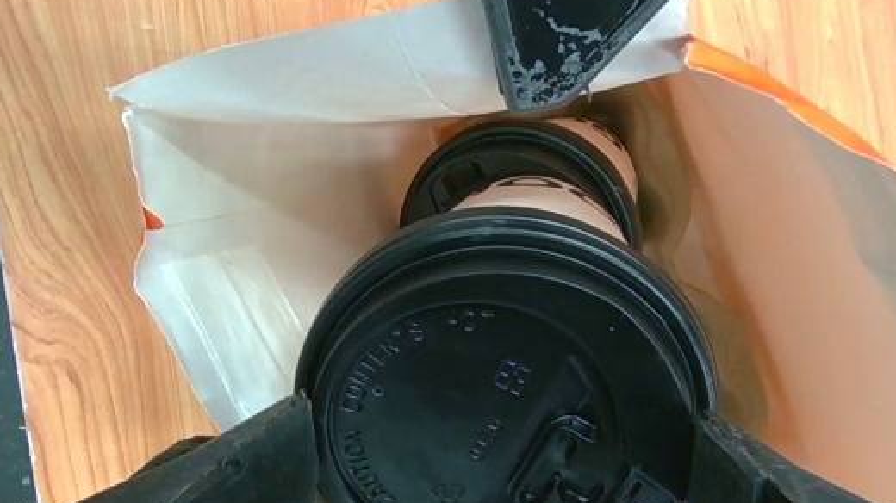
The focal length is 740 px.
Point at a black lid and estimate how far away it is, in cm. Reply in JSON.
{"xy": [509, 379], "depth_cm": 13.8}
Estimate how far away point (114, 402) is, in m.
0.292
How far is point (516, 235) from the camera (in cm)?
13.5
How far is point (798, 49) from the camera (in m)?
0.558
